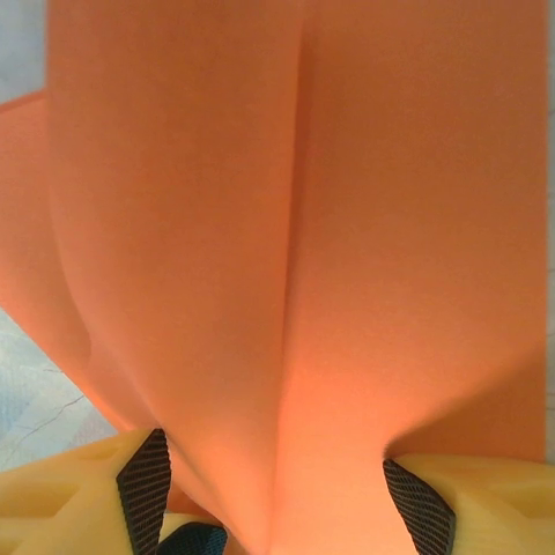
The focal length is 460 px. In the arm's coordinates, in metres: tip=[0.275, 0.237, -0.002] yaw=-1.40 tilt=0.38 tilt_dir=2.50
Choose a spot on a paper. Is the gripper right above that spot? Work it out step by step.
Paper: pixel (300, 230)
Spot straight below the gripper: (288, 450)
Gap right in the image ~ 0.004 m
Gap up in the image ~ 0.057 m
Image right, in the arm's axes = (cos(yaw), sin(yaw)) = (cos(-1.40), sin(-1.40)) = (0.170, -0.985)
Image up, in the arm's axes = (-sin(yaw), cos(yaw)) = (0.985, 0.170)
Move = gap right * image right + gap up * image up = 0.004 * (0.170, -0.985) + 0.057 * (0.985, 0.170) = (0.057, 0.006) m
New position = tip + move = (0.275, 0.237) + (0.057, 0.006) = (0.332, 0.243) m
Length of the move = sqrt(0.057**2 + 0.006**2) = 0.057 m
Lined up (within 0.02 m)? 0.057 >= 0.02, so no
